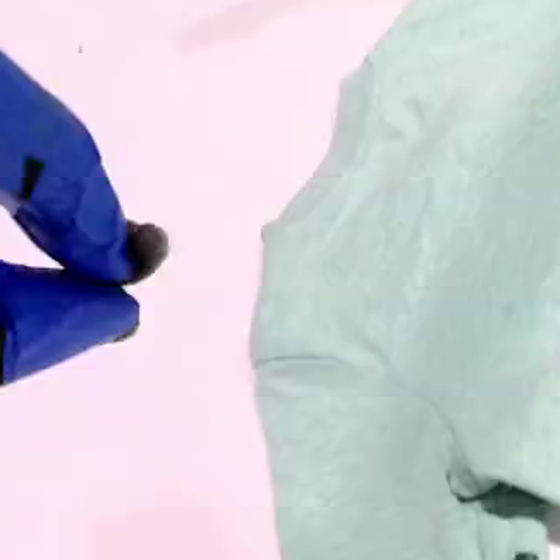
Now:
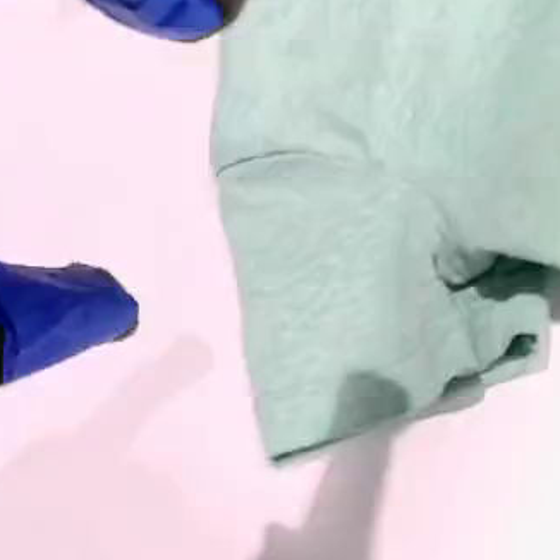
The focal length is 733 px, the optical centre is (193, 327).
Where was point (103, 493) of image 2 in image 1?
[141, 488]
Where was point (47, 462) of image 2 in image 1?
[91, 464]
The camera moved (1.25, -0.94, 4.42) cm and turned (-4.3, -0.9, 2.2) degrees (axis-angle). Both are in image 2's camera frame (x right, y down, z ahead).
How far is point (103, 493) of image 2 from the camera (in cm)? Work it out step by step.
In image 1: (141, 488)
Lens distortion: too large to triangulate
Estimated depth: about 19.6 cm
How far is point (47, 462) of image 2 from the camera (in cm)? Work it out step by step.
In image 1: (91, 464)
Lens distortion: too large to triangulate
Estimated depth: about 21.3 cm
